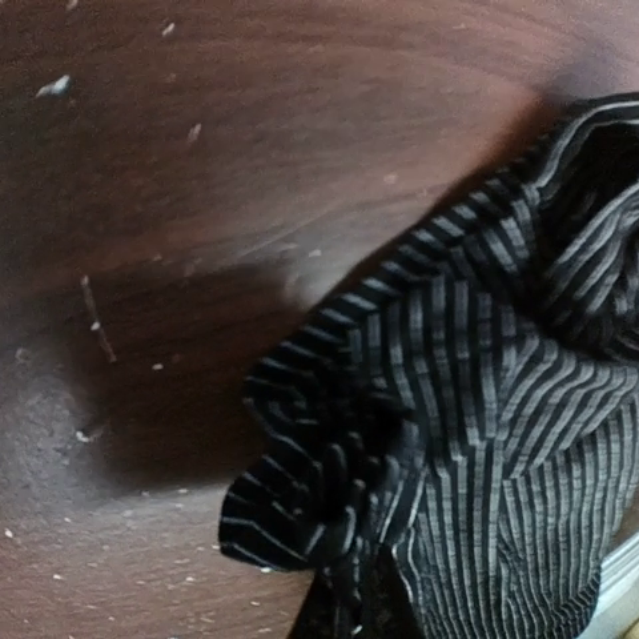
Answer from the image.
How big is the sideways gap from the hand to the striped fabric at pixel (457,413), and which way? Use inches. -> To line the gripper up with the striped fabric at pixel (457,413), it needs to move 0.9 inches to the right.
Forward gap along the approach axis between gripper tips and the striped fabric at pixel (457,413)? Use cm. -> The along-axis distance from the fingertips to the striped fabric at pixel (457,413) works out to 1.9 centimeters.
